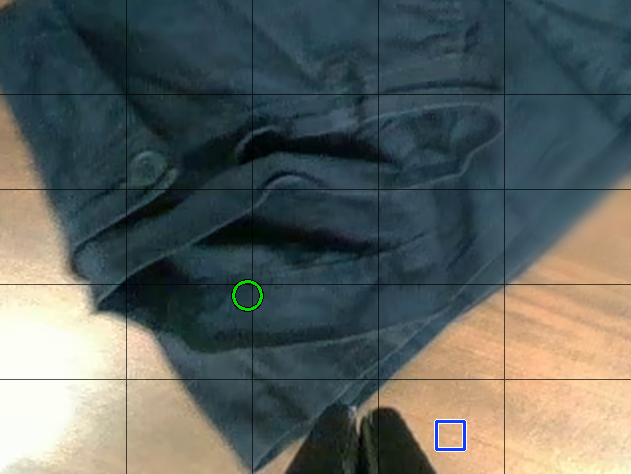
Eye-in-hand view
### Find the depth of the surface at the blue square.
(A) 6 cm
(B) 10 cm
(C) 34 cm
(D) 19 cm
(C)

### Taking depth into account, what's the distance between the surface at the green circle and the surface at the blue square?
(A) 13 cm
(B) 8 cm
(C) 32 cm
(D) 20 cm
(A)

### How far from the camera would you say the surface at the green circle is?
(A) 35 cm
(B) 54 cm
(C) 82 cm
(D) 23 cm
(A)

